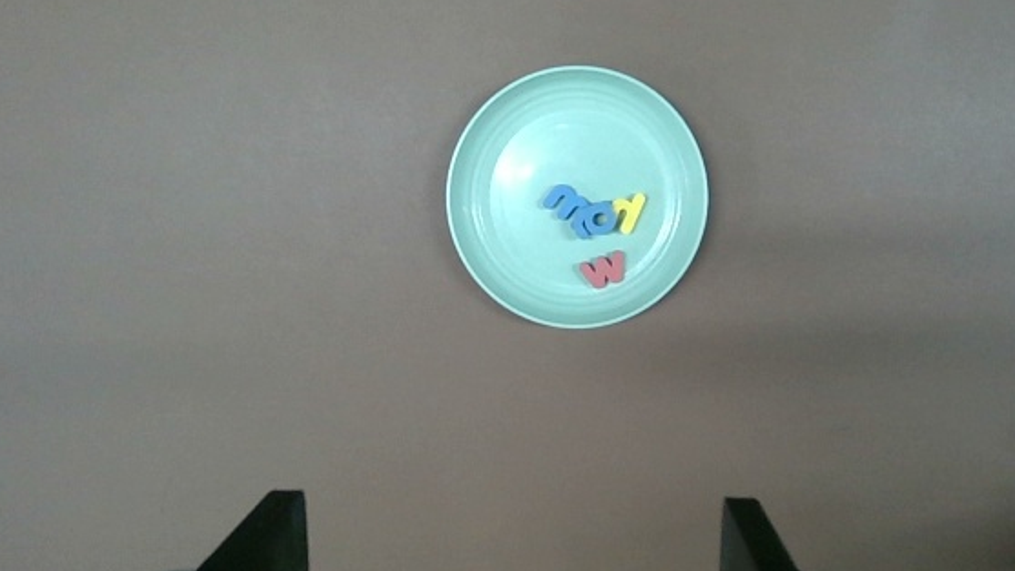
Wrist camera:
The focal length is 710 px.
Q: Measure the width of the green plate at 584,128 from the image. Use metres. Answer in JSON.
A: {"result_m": 0.199}
